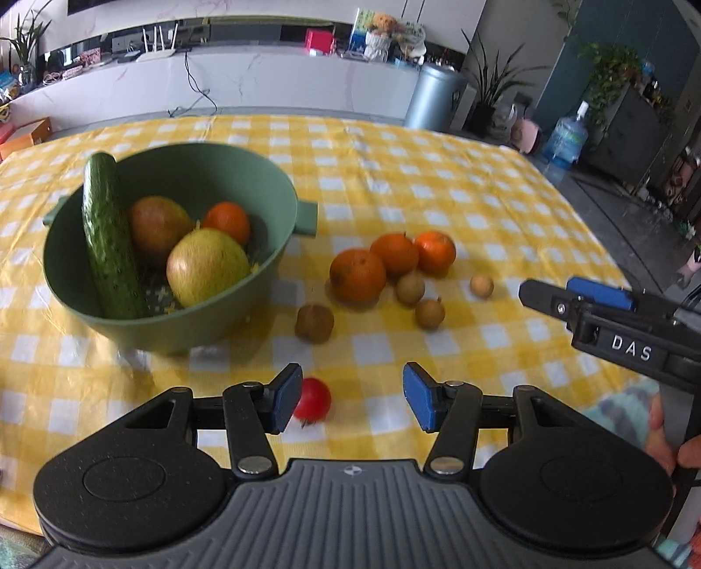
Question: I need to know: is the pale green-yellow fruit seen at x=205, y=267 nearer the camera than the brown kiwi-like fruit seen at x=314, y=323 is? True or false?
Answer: true

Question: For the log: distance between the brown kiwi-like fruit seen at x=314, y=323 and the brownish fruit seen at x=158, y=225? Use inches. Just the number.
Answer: 5.7

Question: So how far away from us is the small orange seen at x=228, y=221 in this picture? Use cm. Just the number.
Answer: 25.3

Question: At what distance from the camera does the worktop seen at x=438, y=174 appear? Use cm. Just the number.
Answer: 46.5

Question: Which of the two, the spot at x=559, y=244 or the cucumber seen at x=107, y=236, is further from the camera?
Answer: spot at x=559, y=244

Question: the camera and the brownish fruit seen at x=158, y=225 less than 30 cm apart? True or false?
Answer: true

